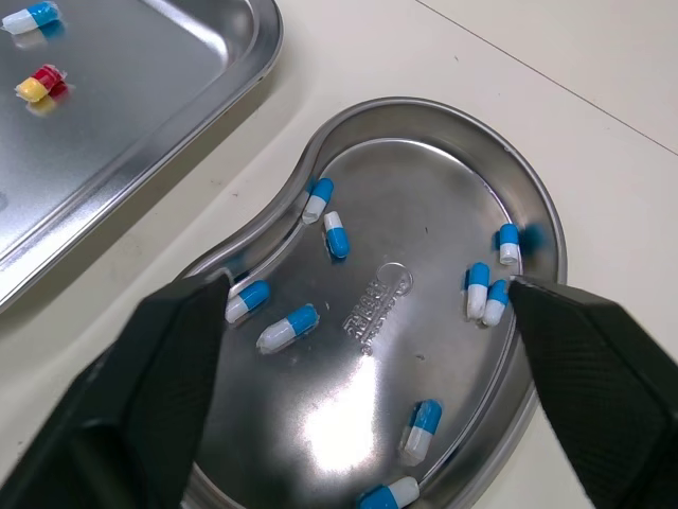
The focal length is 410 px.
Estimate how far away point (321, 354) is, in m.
0.151
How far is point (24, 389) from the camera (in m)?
0.132
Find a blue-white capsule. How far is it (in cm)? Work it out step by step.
Pixel: (300, 320)
Endpoints: (258, 347), (316, 313)
Size in the image = √((316 - 258)² + (347 - 313)²) = 67 px
True size ≈ 2.4 cm
Distance = focal length × true size / size in the image = 410 × 2.4 / 67 = 14.7 cm
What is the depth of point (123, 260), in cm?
15.4
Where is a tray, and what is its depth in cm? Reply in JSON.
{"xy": [307, 419], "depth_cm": 14.1}
